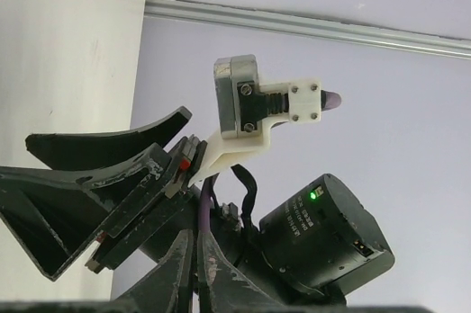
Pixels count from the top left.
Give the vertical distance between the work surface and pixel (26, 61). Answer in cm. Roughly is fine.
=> It's 0 cm up.
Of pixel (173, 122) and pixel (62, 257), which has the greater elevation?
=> Pixel (173, 122) is higher.
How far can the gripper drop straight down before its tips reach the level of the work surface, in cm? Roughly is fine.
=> The drop is 15 cm.
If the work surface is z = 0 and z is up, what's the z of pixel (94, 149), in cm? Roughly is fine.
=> It's 7 cm up.
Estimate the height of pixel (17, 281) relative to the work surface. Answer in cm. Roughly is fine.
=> Its height is 0 cm.
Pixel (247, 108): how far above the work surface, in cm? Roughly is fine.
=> Its height is 17 cm.
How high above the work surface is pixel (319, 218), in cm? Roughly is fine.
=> Its height is 22 cm.
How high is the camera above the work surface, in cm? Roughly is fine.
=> It's 15 cm up.
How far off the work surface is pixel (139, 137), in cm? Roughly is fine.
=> It's 10 cm up.
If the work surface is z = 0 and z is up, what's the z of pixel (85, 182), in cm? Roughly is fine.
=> It's 9 cm up.
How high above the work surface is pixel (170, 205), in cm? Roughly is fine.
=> It's 14 cm up.
